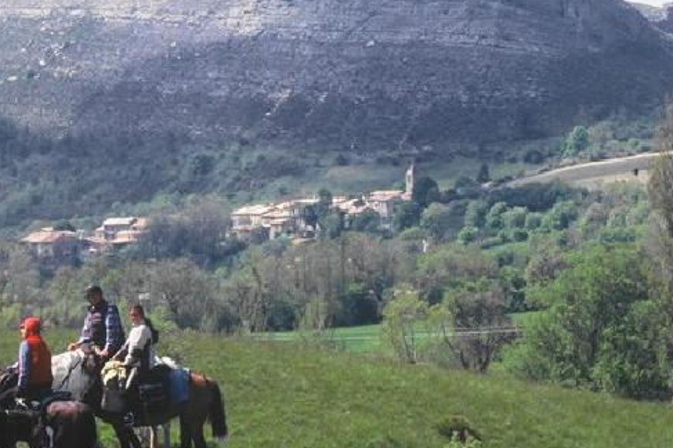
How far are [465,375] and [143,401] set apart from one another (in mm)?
16026

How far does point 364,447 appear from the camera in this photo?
29.5 m

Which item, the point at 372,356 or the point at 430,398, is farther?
the point at 372,356

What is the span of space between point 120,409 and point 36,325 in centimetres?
281

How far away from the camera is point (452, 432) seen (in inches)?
1208

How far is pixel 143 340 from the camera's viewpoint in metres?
22.8

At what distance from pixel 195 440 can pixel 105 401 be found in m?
1.97

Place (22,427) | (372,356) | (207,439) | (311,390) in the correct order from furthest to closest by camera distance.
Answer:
(372,356) > (311,390) > (207,439) > (22,427)

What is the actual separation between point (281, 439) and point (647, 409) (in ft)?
39.1

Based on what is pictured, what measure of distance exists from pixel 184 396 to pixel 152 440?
7.82ft

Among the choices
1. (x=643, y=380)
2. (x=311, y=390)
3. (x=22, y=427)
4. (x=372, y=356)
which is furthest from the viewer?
(x=643, y=380)

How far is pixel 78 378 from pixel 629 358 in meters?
46.7

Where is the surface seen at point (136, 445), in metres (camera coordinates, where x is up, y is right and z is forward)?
(-4.54, -4.10, 23.78)

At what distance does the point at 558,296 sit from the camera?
70.2 meters

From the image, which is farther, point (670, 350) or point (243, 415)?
point (670, 350)

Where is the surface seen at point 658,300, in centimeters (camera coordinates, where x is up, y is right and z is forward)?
(-292, 1219, 4500)

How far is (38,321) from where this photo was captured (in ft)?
71.4

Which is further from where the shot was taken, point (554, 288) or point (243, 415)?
point (554, 288)

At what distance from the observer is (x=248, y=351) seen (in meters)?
36.8

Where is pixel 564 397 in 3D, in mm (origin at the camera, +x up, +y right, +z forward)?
(-5169, 6777, 35156)

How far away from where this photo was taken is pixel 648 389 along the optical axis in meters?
61.9

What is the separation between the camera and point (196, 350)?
1429 inches

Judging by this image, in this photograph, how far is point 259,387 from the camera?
108 feet
